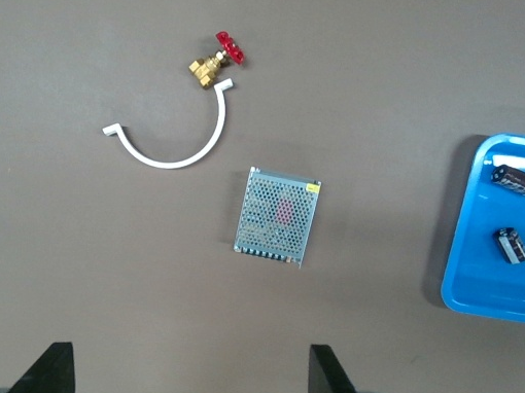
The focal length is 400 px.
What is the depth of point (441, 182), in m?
0.588
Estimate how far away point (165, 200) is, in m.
0.610
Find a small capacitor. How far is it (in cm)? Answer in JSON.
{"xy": [512, 246], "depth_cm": 57.6}
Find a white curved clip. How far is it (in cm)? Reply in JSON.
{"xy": [113, 129], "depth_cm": 57.3}
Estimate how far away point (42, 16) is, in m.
0.575
